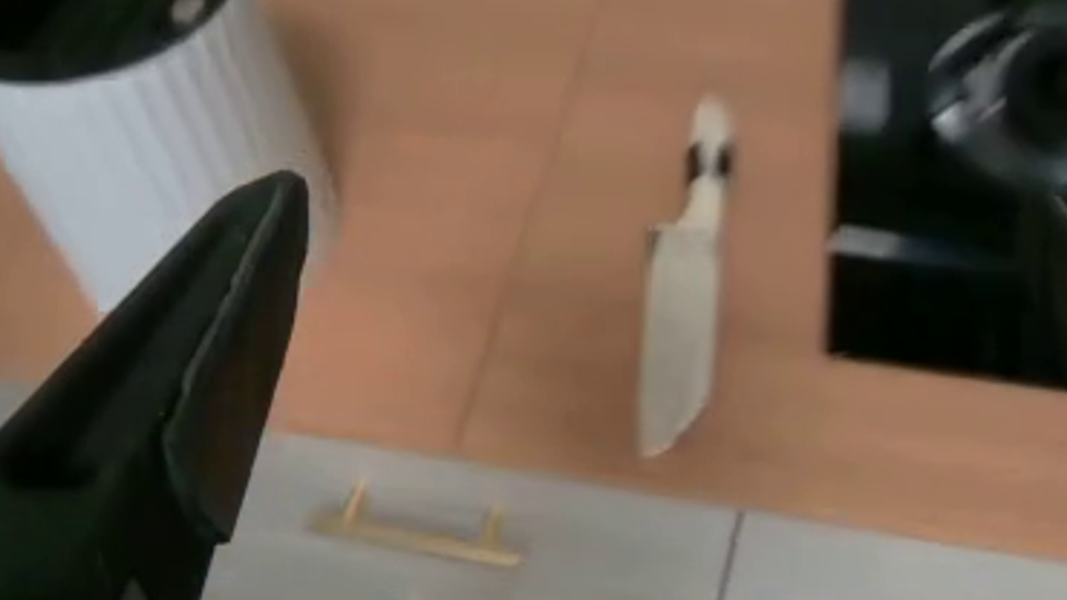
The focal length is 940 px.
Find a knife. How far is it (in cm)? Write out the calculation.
Position in the image: (682, 284)
Opposite edges: (646, 274), (718, 280)
Span in pixels = sqrt((718 - 646)**2 + (280 - 274)**2) = 72 px
Physical span ~ 4.1 cm
Distance = focal length * physical span / span in pixels = 940 * 4.1 / 72 = 53.5 cm
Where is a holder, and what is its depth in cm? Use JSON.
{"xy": [139, 87], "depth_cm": 40.1}
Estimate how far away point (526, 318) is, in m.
0.539
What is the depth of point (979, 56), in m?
0.655
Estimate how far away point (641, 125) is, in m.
0.639
